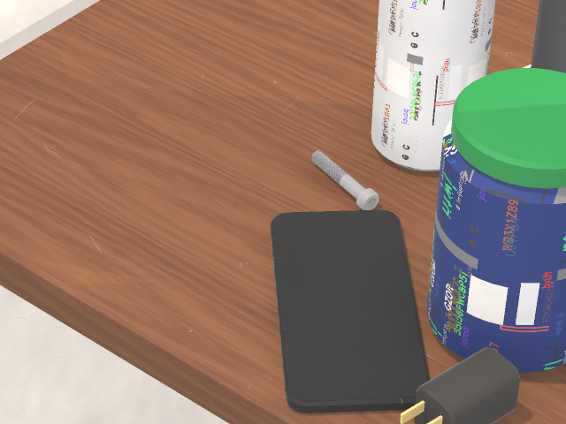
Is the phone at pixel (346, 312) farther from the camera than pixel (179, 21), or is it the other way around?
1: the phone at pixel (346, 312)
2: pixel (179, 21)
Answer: 2: pixel (179, 21)
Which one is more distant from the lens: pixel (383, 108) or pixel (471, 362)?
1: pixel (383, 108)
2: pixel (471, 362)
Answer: 1: pixel (383, 108)
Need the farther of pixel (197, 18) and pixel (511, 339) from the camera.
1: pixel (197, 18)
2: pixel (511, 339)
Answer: 1: pixel (197, 18)
